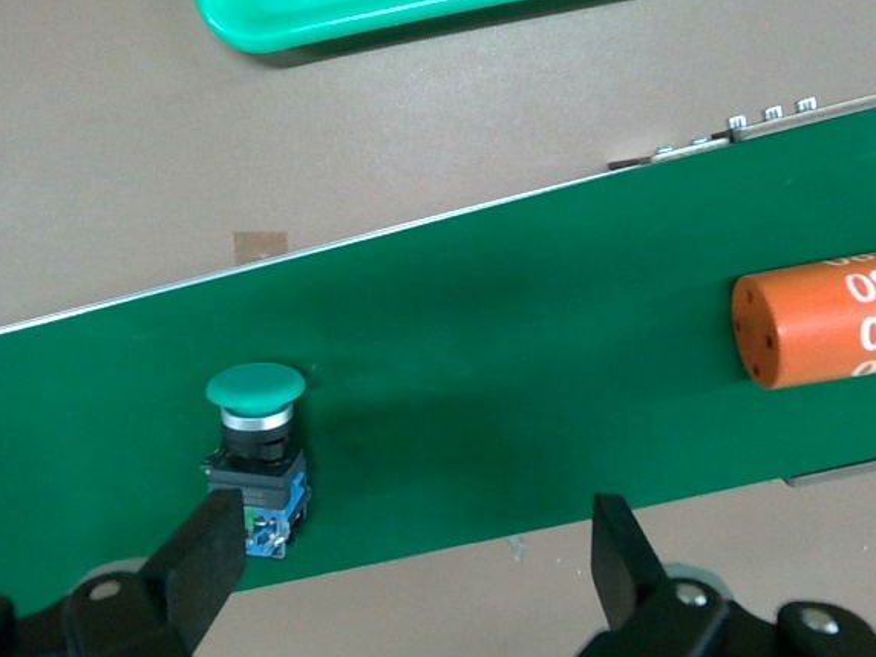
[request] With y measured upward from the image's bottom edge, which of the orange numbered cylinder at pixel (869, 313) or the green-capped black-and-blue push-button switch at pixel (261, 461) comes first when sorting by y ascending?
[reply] the green-capped black-and-blue push-button switch
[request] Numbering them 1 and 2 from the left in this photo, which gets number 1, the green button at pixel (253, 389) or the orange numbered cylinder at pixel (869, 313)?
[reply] the green button
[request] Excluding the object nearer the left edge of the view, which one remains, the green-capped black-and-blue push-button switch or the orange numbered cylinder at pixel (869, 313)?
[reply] the orange numbered cylinder
